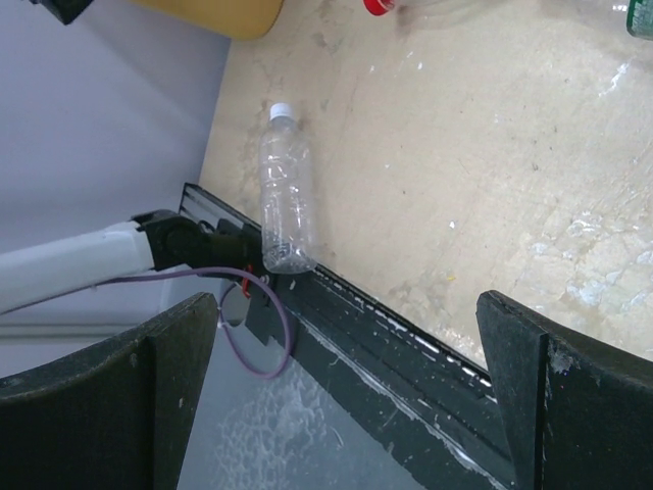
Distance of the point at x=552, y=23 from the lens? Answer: roughly 0.322 m
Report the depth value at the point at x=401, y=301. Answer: roughly 0.415 m
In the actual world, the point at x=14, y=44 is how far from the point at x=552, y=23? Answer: roughly 0.722 m
